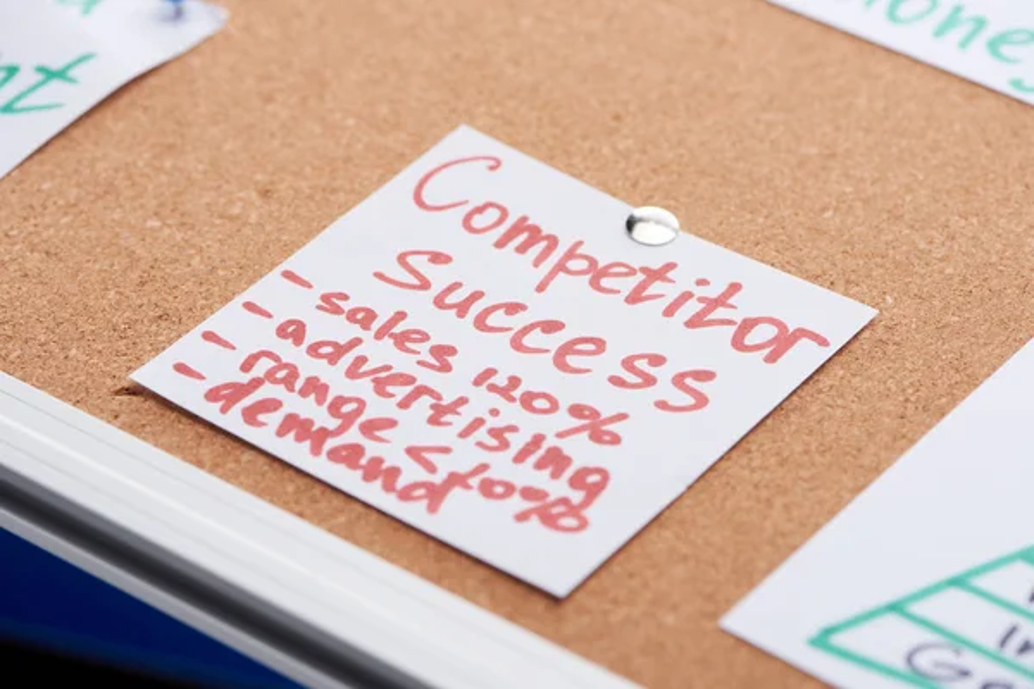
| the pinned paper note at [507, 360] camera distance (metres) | 0.44 |
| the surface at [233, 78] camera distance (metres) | 0.51 |
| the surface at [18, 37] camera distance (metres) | 0.52 |
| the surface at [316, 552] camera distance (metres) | 0.41 |
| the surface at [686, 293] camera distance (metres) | 0.45 |
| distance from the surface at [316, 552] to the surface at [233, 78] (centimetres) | 14 |
